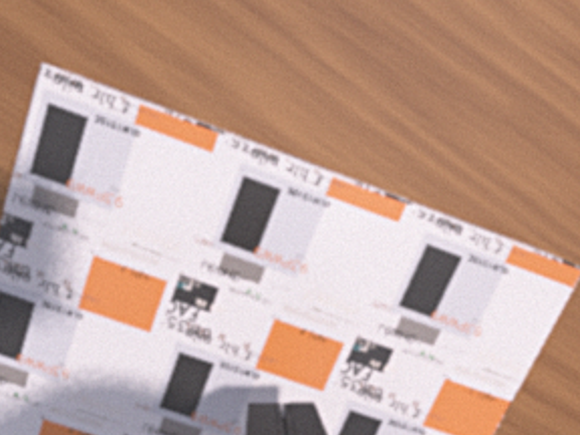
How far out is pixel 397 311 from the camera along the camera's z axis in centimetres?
16.7

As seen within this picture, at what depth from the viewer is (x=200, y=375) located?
16.5cm

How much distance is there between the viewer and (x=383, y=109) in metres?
0.184

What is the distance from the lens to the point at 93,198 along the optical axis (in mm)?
154

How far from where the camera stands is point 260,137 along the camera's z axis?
7.16 inches

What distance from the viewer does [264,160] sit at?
15.7 cm

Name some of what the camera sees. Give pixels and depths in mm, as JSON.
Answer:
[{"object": "box", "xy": [220, 313], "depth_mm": 163}]
